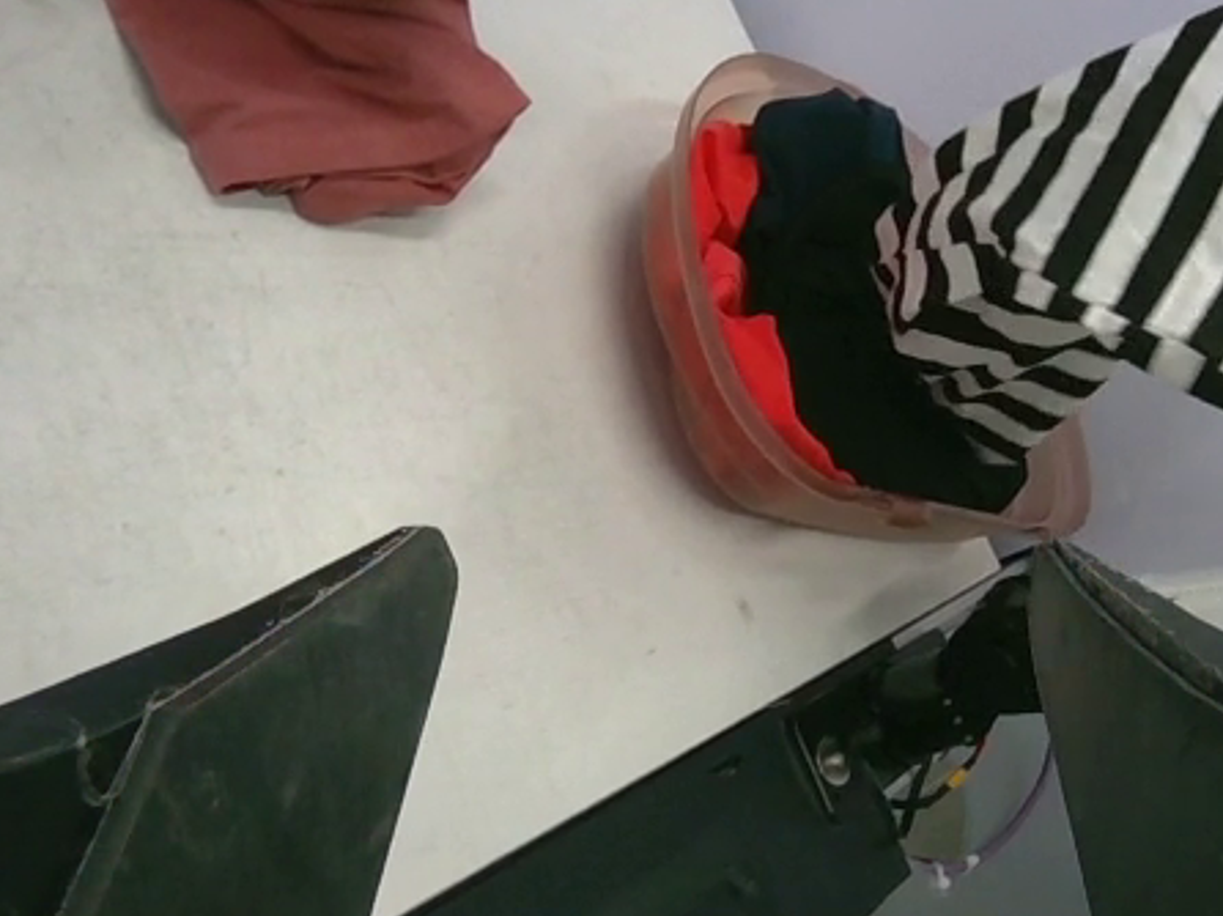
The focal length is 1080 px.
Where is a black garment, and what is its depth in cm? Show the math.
Location: (829, 152)
Edges: (782, 103), (926, 497)
Size in the image = √((926 − 782)² + (497 − 103)²) = 419 px
True size ≈ 28.5 cm
Distance = focal length × true size ÷ size in the image = 1080 × 28.5 ÷ 419 = 73.5 cm
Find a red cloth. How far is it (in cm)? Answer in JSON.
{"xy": [719, 165], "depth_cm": 67.8}
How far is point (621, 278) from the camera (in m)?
0.707
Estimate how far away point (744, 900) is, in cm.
56.7
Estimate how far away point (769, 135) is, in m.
0.729
